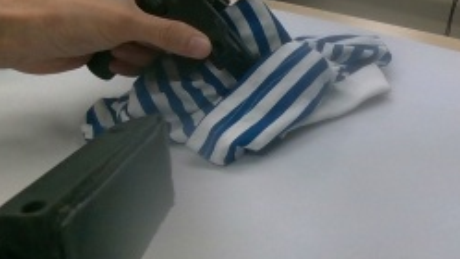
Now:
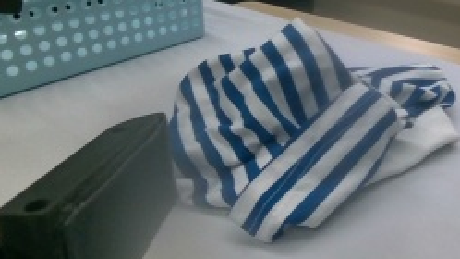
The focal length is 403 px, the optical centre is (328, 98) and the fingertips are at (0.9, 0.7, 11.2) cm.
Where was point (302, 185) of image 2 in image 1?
[248, 118]
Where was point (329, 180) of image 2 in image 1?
[271, 114]
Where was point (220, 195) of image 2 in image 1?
[182, 132]
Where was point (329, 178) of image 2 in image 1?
[271, 112]
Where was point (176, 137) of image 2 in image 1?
[144, 90]
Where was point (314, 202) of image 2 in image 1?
[258, 130]
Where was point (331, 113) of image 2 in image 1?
[271, 62]
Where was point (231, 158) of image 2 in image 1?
[192, 105]
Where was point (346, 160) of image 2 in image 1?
[285, 98]
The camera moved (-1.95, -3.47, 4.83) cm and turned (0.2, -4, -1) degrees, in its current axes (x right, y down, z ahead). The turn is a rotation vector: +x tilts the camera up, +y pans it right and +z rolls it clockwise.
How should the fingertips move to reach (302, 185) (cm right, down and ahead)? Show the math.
In image 1: (248, 118)
Lens distortion: small
Corrected for the turn = (248, 118) rotated by (-0.2, 4, 1) degrees = (277, 118)
Shift in y = 118 − 185 = -67 px
Pixels from centre = 118 − 98 = 20 px
Depth = (focal length × move down − pixels from centre × move ahead) / shift = (403 × (-3.47) − 20 × 4.83) / (-67) = (-1398.41 − 96.6) / (-67) = -1495.01 / (-67) = 22.3 cm
Right of the camera = (x − centre x) × depth / focal length = (302 − 328) × 22.3 / 403 = -1.4 cm
Down from the camera = (y − centre y) × depth / focal length = (185 − 98) × 22.3 / 403 = 4.8 cm
Offset = (right, down, depth) − fingertips = (-1.4, 4.8, 22.3) − (0.9, 0.7, 11.2) = (-2.3, 4.1, 11.1) cm
Between the fingers? no
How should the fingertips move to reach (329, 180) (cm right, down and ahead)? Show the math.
In image 1: (271, 114)
Lens distortion: small
Corrected for the turn = (271, 114) rotated by (-0.2, 4, 1) degrees = (299, 115)
Shift in y = 115 − 180 = -65 px
Pixels from centre = 115 − 98 = 17 px
Depth = (focal length × move down − pixels from centre × move ahead) / shift = (403 × (-3.47) − 17 × 4.83) / (-65) = (-1398.41 − 82.11) / (-65) = -1480.52 / (-65) = 22.8 cm
Right of the camera = (x − centre x) × depth / focal length = (329 − 328) × 22.8 / 403 = 0.1 cm
Down from the camera = (y − centre y) × depth / focal length = (180 − 98) × 22.8 / 403 = 4.6 cm
Offset = (right, down, depth) − fingertips = (0.1, 4.6, 22.8) − (0.9, 0.7, 11.2) = (-0.8, 3.9, 11.6) cm
Between the fingers? no
